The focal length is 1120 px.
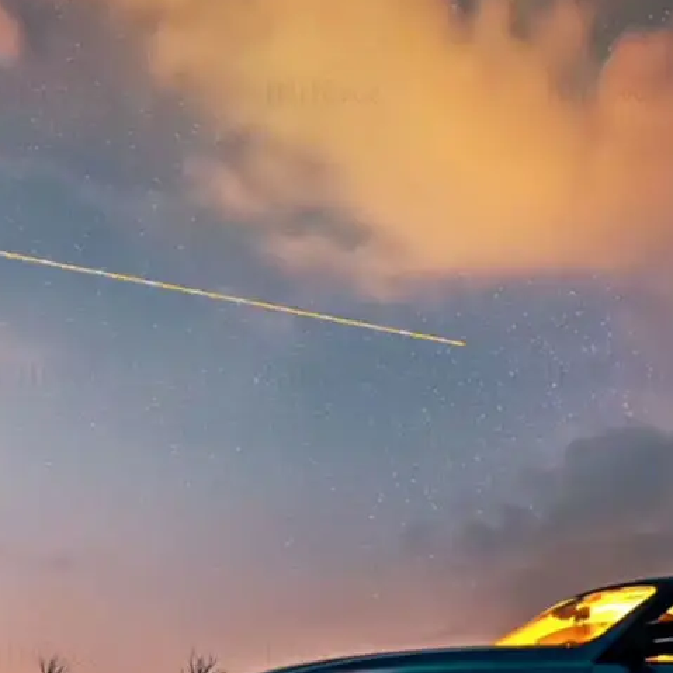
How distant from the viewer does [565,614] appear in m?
5.84

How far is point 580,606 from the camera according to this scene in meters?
5.78

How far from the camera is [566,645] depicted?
4.81 m

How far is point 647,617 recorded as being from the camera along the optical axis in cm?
499
